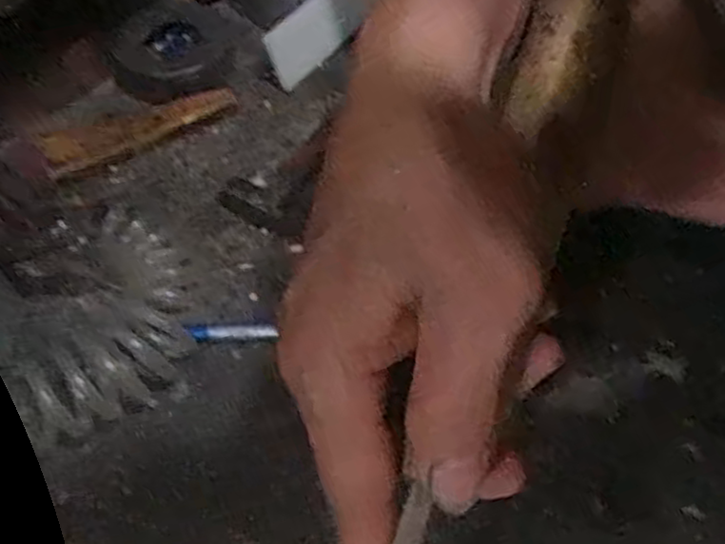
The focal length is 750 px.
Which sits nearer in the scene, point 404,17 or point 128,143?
point 404,17

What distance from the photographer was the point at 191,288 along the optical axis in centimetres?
54.2

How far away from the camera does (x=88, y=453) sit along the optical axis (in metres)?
0.465

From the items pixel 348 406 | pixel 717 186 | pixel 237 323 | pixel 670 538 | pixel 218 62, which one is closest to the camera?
pixel 348 406

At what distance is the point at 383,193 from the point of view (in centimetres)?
19.0

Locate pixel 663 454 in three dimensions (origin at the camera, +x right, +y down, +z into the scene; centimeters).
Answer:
(18.8, 11.3, 46.7)

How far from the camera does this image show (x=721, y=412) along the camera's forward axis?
474mm

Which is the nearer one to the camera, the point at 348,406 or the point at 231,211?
the point at 348,406

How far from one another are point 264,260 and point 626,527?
307 mm

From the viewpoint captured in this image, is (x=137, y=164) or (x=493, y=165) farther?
(x=137, y=164)

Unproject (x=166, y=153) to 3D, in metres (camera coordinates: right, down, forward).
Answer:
(-0.166, -0.100, 0.633)

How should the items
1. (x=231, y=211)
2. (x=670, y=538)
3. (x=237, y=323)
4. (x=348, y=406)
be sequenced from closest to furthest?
(x=348, y=406), (x=670, y=538), (x=237, y=323), (x=231, y=211)

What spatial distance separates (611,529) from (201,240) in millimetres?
348

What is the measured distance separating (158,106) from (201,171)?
0.085 meters

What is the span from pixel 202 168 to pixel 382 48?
0.452 m

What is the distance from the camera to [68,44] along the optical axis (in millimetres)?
659

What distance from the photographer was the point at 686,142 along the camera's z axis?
0.466 metres

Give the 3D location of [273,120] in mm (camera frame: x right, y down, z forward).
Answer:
(-78, -134, 660)

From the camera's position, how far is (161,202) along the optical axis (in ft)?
1.945

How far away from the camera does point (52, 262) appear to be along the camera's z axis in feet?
1.867

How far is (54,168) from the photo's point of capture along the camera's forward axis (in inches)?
23.80

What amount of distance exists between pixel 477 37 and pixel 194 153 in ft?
1.511

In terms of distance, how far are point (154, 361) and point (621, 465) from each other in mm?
309
